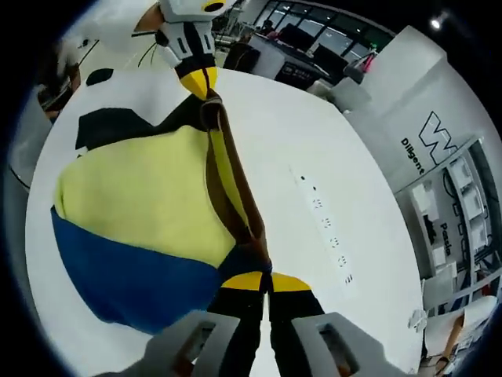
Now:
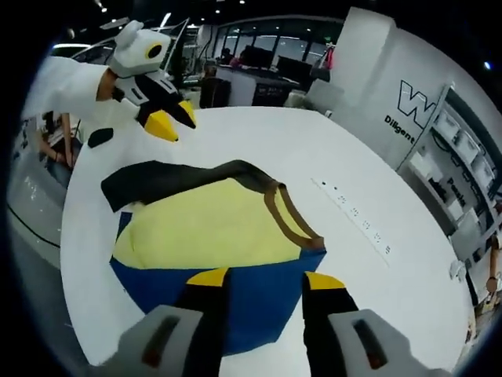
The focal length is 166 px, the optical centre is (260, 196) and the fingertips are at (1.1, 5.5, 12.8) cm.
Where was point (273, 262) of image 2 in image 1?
[192, 258]
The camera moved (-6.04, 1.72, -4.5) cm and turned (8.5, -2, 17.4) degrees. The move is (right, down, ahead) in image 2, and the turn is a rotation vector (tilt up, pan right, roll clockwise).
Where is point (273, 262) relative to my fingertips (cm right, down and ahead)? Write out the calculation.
Match in image 1: (192, 258)
Lens distortion: too large to triangulate
Depth by eye ≈ 20.7 cm
Right of the camera ≈ 1.7 cm
Down from the camera ≈ 8.8 cm
From the fingertips = (right, down, depth) − fingertips = (1.7, 8.8, 20.7) − (1.1, 5.5, 12.8) = (0.6, 3.3, 7.9) cm
Between the fingers? no
